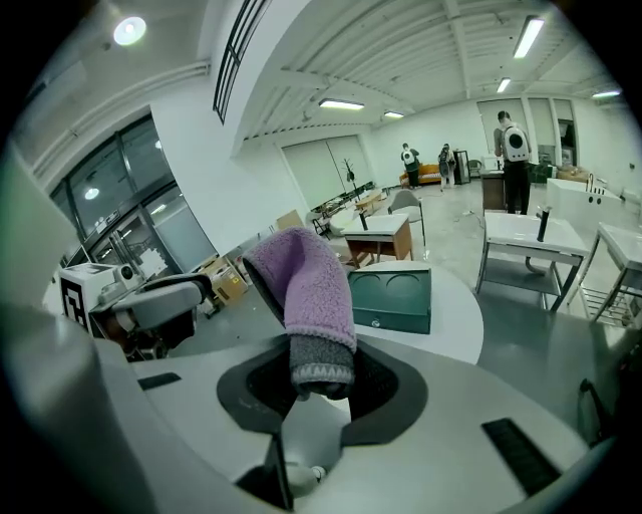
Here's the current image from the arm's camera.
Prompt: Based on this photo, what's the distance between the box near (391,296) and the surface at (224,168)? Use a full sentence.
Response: The actual distance between the box near (391,296) and the surface at (224,168) is close to 370.3 centimetres.

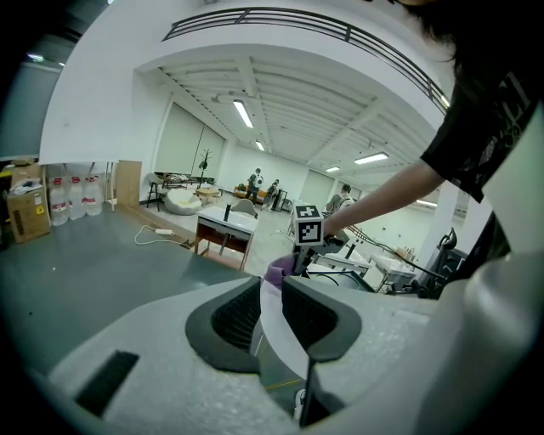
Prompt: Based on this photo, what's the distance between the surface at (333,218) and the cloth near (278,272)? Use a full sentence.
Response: The actual distance between the surface at (333,218) and the cloth near (278,272) is close to 19.7 centimetres.

